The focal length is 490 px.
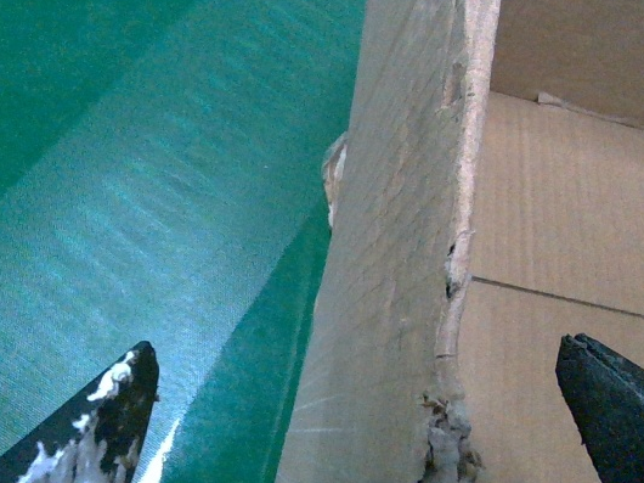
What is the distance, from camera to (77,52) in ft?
1.037

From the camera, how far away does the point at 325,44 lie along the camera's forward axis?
0.338 m

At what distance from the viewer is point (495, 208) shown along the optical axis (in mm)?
299

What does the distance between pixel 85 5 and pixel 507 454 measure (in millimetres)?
374

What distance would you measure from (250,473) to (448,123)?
0.209m

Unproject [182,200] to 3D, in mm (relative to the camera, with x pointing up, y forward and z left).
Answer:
(24, 286, 81)

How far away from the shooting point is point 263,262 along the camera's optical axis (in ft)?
0.915

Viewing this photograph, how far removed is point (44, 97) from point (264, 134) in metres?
0.135

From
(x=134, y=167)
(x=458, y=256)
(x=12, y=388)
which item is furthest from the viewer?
(x=134, y=167)

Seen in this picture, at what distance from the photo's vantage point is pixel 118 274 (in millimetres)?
259

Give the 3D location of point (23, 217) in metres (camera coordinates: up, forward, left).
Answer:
(0.013, 0.269, 0.165)

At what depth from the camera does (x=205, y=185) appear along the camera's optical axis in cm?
29.1

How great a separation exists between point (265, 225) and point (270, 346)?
0.072m

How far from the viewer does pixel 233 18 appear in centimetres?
34.6

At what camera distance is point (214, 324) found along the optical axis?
0.260m

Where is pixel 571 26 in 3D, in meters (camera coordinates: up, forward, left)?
(0.120, 0.273, -0.139)

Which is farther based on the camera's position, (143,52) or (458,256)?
(143,52)

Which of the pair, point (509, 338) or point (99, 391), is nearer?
point (99, 391)

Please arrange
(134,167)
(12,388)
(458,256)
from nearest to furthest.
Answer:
(458,256) < (12,388) < (134,167)

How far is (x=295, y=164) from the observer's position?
0.993 feet

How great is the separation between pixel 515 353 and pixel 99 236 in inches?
9.25

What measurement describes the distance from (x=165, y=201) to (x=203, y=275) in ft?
0.165

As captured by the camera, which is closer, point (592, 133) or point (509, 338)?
point (509, 338)
